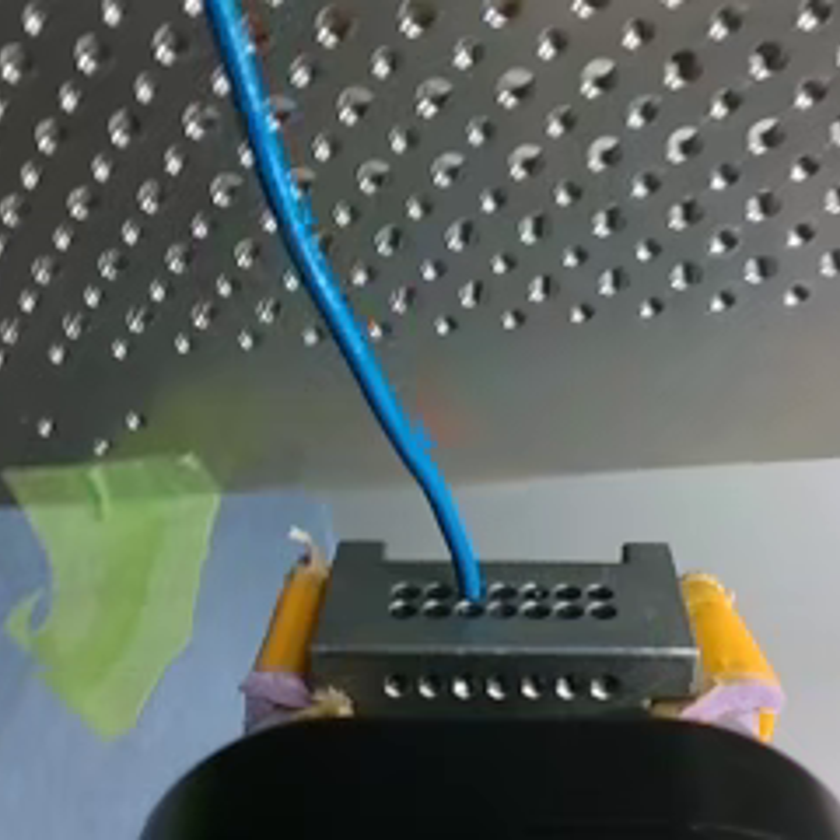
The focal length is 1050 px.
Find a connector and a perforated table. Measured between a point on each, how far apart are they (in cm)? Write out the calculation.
Connector: pixel (505, 673), depth ≈ 11.1 cm
Perforated table: pixel (827, 194), depth ≈ 27.4 cm
Offset in the image plane ≈ 12.4 cm
Depth offset = 27.4 − 11.1 = 16.3 cm
Total distance = √(offset in the image plane² + depth offset²) = √(12.4² + 16.3²) = 20.5 cm
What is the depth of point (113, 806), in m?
0.562
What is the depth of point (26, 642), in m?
0.354
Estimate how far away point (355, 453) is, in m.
0.350
